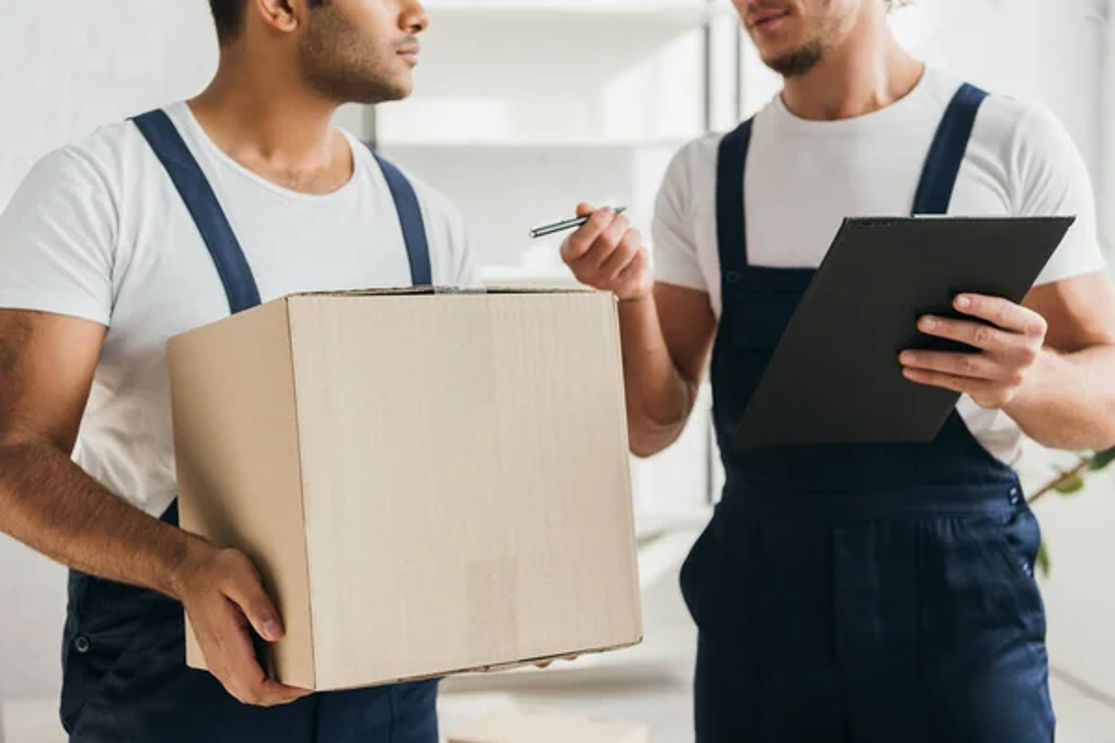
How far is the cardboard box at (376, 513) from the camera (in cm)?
85.8
